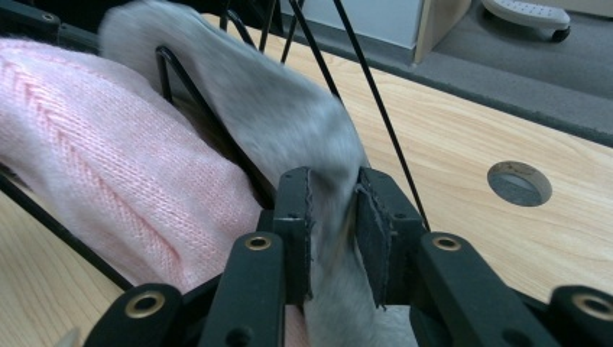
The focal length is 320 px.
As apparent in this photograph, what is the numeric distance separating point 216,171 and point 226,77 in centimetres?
3.1

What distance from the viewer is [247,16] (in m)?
1.407

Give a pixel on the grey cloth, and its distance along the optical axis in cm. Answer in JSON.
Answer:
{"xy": [275, 109], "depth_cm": 10.2}

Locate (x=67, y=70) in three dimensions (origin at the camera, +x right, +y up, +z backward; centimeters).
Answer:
(-6.9, 3.0, -9.1)

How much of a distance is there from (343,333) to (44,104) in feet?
0.349

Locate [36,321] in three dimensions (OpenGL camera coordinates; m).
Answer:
(-0.203, -0.112, -0.236)

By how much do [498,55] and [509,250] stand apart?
4.728 feet

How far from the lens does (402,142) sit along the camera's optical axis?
0.315 metres

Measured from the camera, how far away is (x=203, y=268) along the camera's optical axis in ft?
0.289

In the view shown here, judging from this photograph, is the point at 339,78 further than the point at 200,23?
Yes

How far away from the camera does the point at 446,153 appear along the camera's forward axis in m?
0.300

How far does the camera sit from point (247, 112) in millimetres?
100

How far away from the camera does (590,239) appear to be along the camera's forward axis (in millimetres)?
234

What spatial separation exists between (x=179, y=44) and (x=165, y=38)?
1.6 centimetres

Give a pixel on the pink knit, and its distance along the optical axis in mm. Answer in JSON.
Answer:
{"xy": [109, 158], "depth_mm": 81}

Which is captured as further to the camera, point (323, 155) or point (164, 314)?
point (323, 155)

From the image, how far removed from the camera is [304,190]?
0.088 metres

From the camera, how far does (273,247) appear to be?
0.221 ft

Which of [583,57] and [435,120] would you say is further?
[583,57]
